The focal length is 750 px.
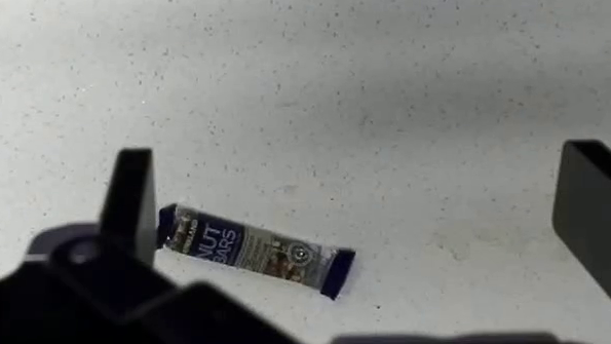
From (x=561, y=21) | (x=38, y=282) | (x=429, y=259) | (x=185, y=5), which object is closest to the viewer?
(x=38, y=282)

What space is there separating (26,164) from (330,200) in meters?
0.241

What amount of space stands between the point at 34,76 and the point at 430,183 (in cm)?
31.9

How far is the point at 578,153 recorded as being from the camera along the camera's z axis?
158 mm

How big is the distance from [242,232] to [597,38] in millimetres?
305

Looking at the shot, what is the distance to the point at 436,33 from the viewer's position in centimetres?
56.0

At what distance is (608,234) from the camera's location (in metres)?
0.149

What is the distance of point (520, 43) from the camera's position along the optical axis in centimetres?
57.1

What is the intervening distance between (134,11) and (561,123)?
0.337 m

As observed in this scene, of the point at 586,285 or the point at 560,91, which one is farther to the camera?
the point at 586,285

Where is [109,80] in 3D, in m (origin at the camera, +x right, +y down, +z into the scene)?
(-0.147, -0.068, 0.546)

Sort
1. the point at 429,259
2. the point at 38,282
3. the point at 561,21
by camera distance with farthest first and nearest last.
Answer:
the point at 429,259
the point at 561,21
the point at 38,282

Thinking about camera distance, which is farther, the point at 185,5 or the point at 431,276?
the point at 431,276

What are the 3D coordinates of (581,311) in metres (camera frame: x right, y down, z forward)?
(0.230, 0.115, 0.683)

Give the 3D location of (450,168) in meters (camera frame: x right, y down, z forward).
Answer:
(0.112, -0.004, 0.610)

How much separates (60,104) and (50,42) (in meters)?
0.049

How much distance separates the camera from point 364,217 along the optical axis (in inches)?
24.41

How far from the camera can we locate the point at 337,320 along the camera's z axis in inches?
25.98

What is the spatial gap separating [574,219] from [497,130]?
0.448m

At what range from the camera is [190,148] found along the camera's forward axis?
1.893ft

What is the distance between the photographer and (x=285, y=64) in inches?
21.90

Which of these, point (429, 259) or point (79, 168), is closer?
point (79, 168)

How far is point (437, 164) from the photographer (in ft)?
1.990
